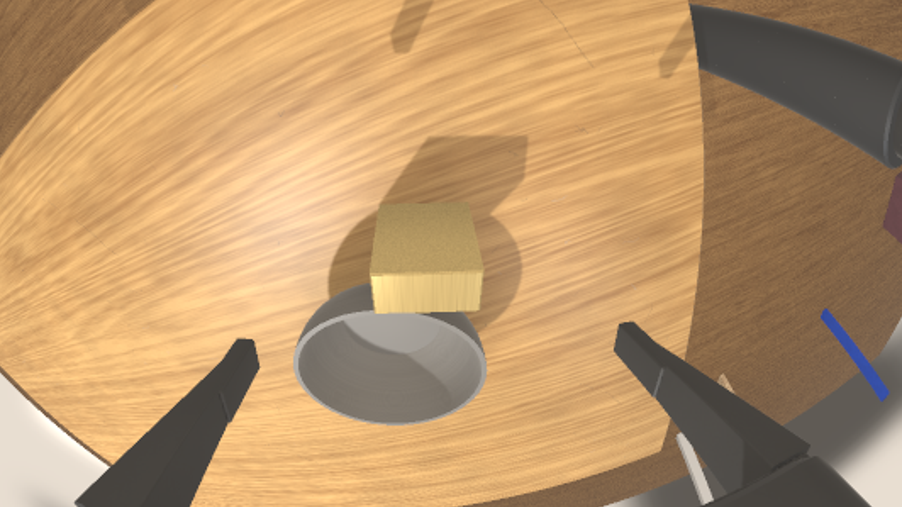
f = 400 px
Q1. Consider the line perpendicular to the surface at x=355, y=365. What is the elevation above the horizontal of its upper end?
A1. around 40°

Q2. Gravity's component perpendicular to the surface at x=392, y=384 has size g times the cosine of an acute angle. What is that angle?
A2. around 58°

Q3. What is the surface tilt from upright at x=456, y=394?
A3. around 7°

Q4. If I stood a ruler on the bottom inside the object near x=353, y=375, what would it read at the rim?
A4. around 40 millimetres

